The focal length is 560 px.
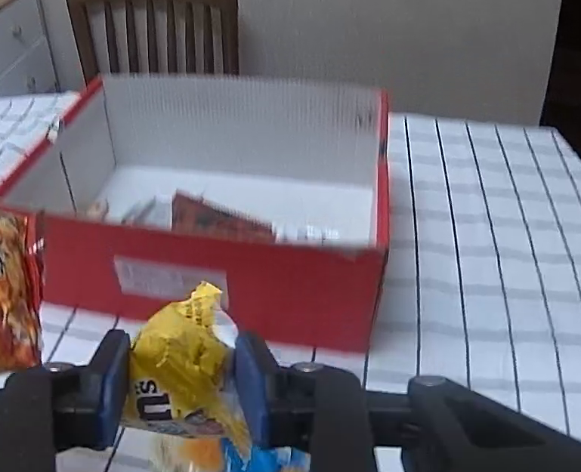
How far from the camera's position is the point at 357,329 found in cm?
38.7

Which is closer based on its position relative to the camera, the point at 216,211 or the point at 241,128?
the point at 216,211

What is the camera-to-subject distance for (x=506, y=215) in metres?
0.53

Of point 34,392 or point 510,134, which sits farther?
point 510,134

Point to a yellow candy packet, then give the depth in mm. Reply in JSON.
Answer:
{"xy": [178, 362], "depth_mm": 128}

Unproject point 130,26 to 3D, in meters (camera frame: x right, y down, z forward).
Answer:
(-0.381, -0.517, 1.270)

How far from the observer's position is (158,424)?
5.22 inches

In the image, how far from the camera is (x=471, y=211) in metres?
0.54

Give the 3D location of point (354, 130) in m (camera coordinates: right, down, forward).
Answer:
(0.062, -0.098, 0.520)

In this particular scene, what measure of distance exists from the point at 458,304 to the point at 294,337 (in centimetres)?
14.3

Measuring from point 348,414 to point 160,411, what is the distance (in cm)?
6.3

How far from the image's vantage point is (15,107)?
70.0 centimetres

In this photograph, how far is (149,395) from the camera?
0.13m

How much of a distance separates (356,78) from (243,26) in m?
0.30

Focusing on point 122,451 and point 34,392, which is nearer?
point 34,392

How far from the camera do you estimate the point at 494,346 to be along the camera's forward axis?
0.41 m

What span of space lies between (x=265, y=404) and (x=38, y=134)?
0.62 metres

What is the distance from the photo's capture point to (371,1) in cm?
122.1
